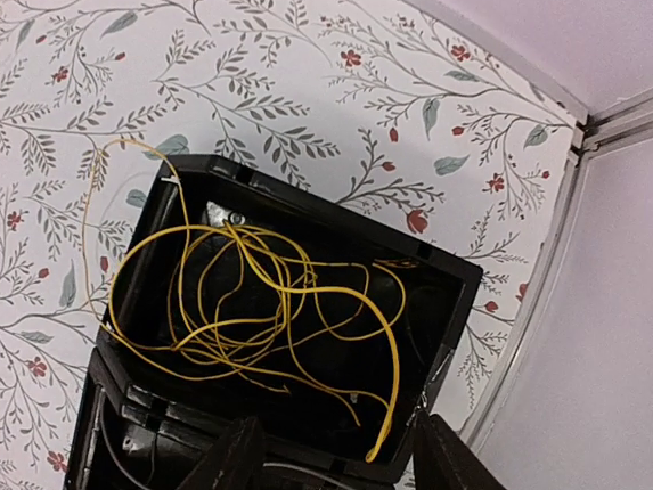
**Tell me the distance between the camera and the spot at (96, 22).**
about 0.232 m

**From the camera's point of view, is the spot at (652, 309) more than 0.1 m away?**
yes

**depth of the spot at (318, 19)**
about 0.258 m

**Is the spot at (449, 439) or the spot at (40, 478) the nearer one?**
the spot at (449, 439)

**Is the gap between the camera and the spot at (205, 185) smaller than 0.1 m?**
no

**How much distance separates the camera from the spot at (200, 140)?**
about 0.241 m

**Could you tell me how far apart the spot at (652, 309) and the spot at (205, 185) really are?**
about 0.299 m

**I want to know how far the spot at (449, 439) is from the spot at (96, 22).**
about 0.337 m

